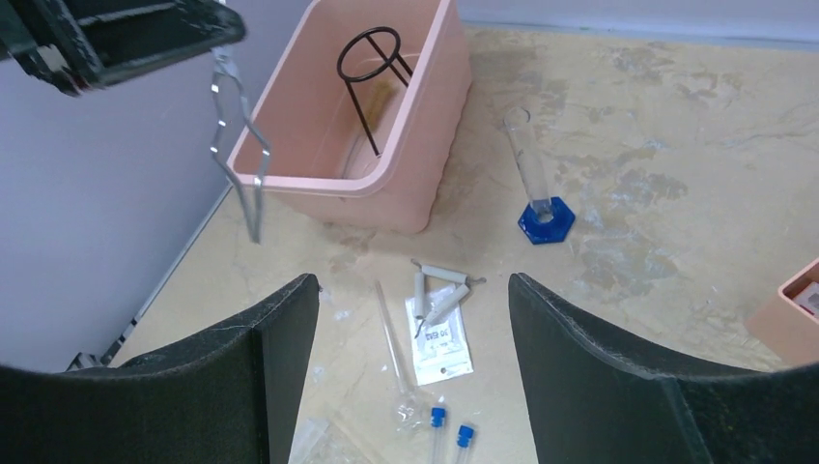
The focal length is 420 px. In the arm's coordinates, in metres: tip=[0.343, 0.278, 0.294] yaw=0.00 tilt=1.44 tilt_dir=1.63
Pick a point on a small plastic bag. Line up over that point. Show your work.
Small plastic bag: pixel (441, 362)
Spot straight below the gripper: (540, 401)
Offset right in the image ~ -0.090 m
Offset up in the image ~ 0.043 m
Image right, in the arm's axes = (cos(yaw), sin(yaw)) = (cos(0.00), sin(0.00)) = (1.000, 0.000)
Image up, in the arm's axes = (-sin(yaw), cos(yaw)) = (0.000, 1.000)
Move = offset right * image right + offset up * image up = -0.090 * (1.000, 0.000) + 0.043 * (0.000, 1.000) = (-0.090, 0.043) m
New position = tip + move = (0.343, 0.278) + (-0.090, 0.043) = (0.253, 0.321) m
Distance to move = sqrt((-0.090)**2 + 0.043**2) = 0.100 m
Lined up to begin with (within 0.02 m)? 0.100 >= 0.02, so no
